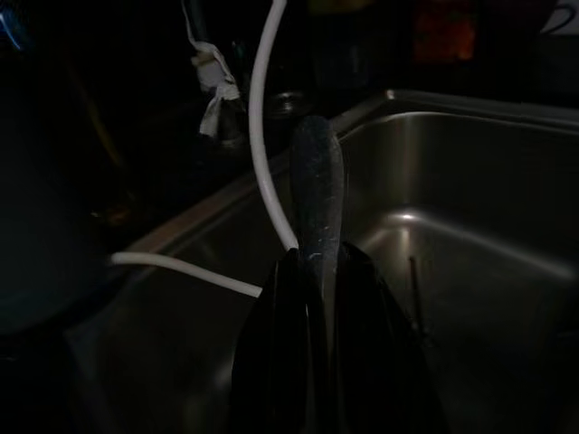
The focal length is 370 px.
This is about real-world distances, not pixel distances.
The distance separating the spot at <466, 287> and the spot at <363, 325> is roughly 47.9 cm.
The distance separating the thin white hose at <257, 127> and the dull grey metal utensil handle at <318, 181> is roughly 19.8 cm.
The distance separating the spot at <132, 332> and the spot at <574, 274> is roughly 52.3 cm.
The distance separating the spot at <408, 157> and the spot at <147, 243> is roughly 37.2 cm.
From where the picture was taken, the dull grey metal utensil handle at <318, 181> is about 10.1 cm away.
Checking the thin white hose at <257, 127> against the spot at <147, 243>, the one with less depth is the thin white hose at <257, 127>.
